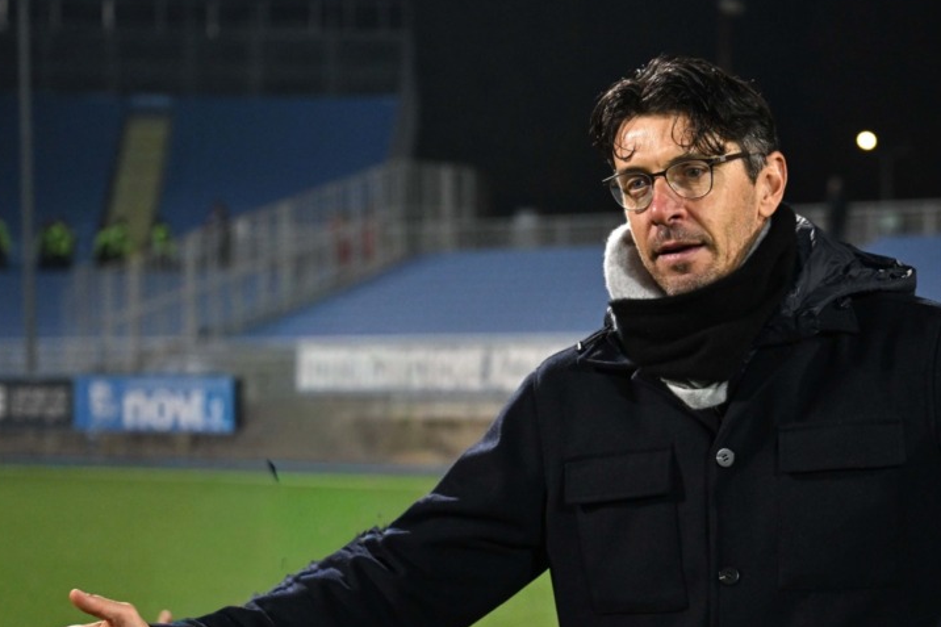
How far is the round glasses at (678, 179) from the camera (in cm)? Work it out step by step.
Endpoints: (606, 184), (748, 155)
Real size ≈ 15.0 cm
Size in the image = √((748 − 606)² + (184 − 155)²) = 145 px
Focal length ≈ 2470 px
Depth = focal length × real size / size in the image = 2470 × 15.0 / 145 = 255.5 cm
